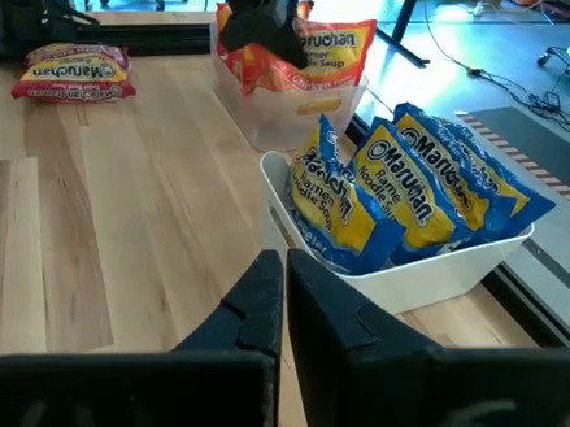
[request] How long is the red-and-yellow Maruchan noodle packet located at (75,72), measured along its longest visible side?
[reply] The real-world length of the red-and-yellow Maruchan noodle packet located at (75,72) comes to approximately 117 mm.
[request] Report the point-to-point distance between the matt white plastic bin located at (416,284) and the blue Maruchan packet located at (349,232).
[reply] From the matt white plastic bin located at (416,284) to the blue Maruchan packet located at (349,232) it is 77 mm.
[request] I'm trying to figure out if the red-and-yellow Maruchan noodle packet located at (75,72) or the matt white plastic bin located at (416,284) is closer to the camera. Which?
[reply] In the depth comparison of the red-and-yellow Maruchan noodle packet located at (75,72) and the matt white plastic bin located at (416,284), the closer one is the matt white plastic bin.
